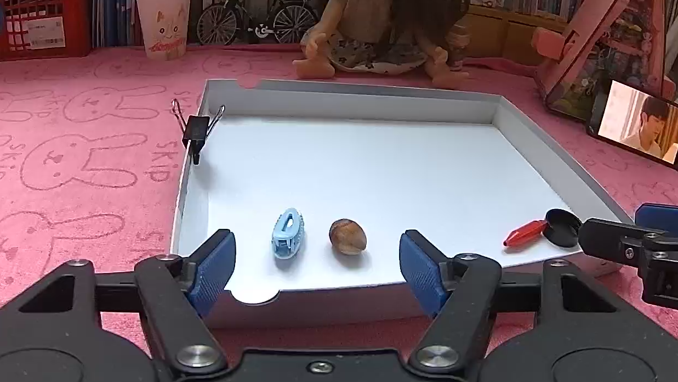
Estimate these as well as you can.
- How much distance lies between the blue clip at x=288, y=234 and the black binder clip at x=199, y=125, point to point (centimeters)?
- It comes to 10.3 cm.
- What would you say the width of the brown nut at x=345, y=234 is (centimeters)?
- roughly 2.0 cm
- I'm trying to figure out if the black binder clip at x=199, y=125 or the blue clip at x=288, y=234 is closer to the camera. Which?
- The blue clip is closest.
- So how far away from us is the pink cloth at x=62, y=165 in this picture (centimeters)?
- It's about 27.0 cm away.
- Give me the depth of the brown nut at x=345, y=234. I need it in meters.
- The camera is 0.224 m from the brown nut at x=345, y=234.
